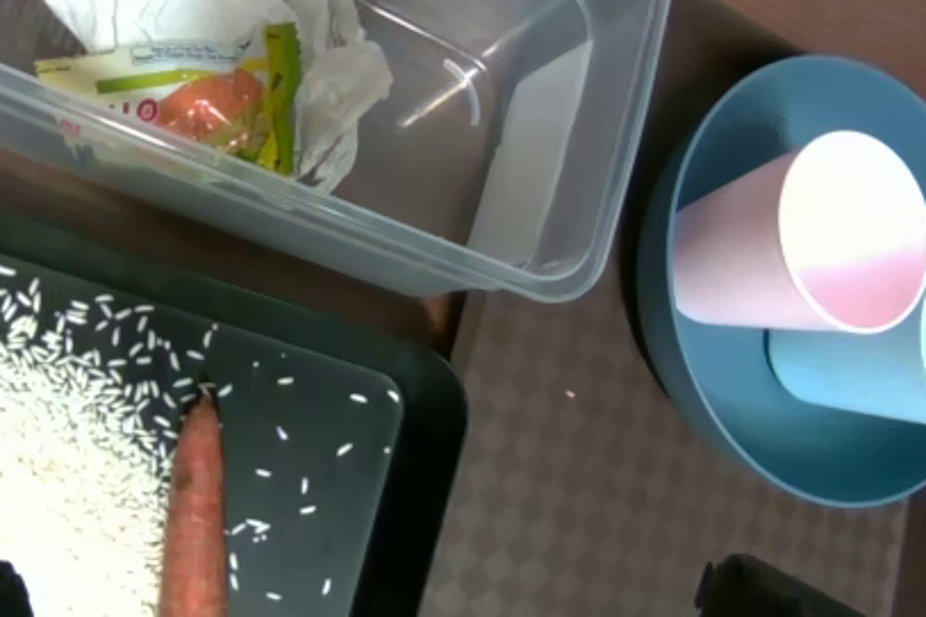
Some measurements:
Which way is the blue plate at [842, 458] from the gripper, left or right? right
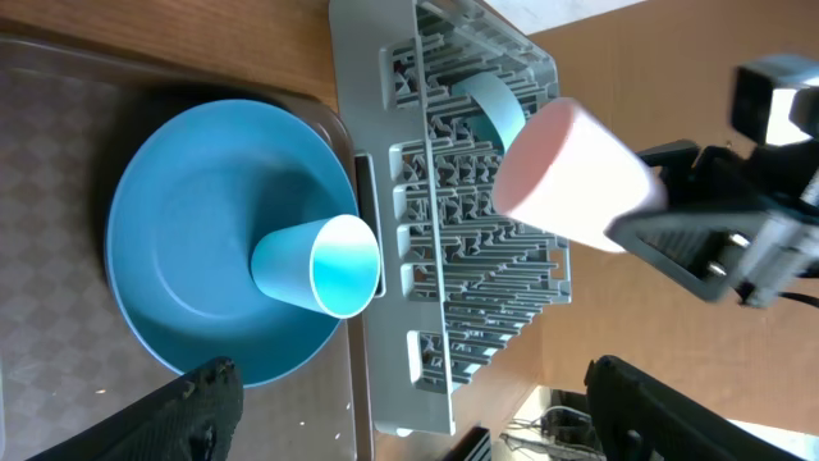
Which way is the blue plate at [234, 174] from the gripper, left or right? left
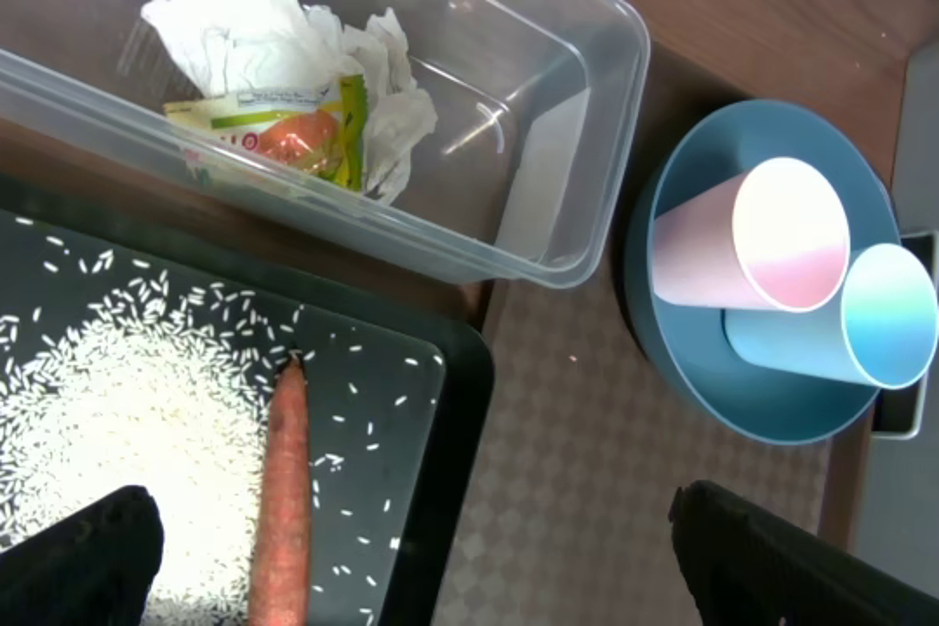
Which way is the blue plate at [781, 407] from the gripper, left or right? right
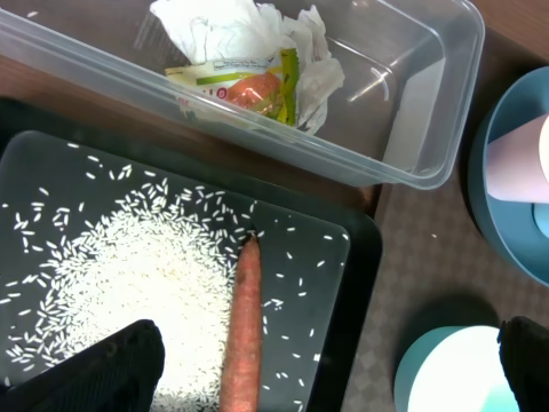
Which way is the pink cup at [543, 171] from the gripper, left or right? right
